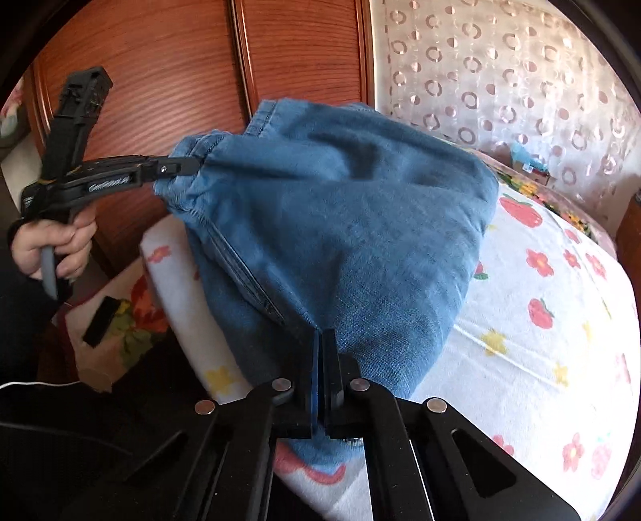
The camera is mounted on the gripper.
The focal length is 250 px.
What distance separates the spot at column 376, row 225 from the spot at column 303, row 433? (in centimetres) Number only. 13.9
What's the camera's distance to the spot at column 239, row 419? (in centimetres) Number only. 6.3
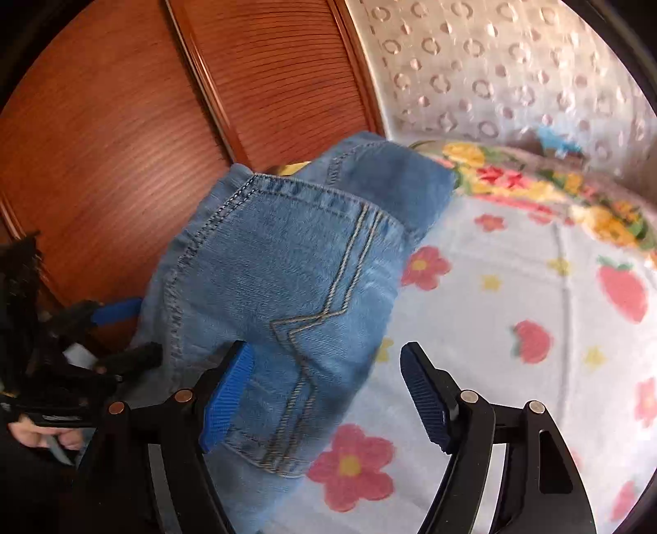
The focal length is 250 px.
What distance separates the spot at column 164, row 244 from the spot at column 154, row 261? (in centimetres) Number only. 6.1
What's the camera's distance to the spot at column 164, row 244? (in centimetres) Number only. 68.2
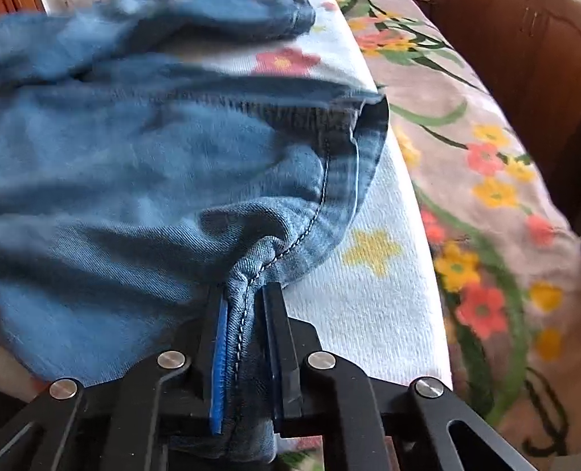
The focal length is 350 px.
What distance separates the spot at column 454, row 331 from the spot at column 457, row 347? (in centimetres) Number only. 1.9
What's the camera's distance to the spot at column 457, row 347? (in centimetres) Number only. 37.2
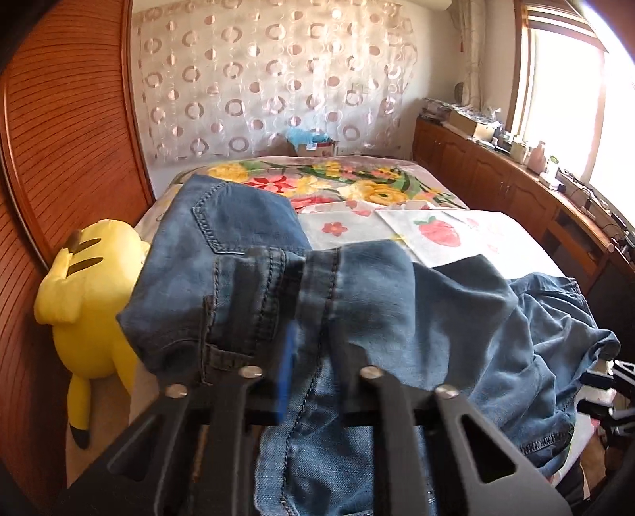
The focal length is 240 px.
What distance separates the spot at column 268, row 146 from the spot at column 309, row 103? (in centimetres) Number only. 47.2
What's the camera's distance to the spot at column 309, row 103? (in centimetres) Number only. 156.8
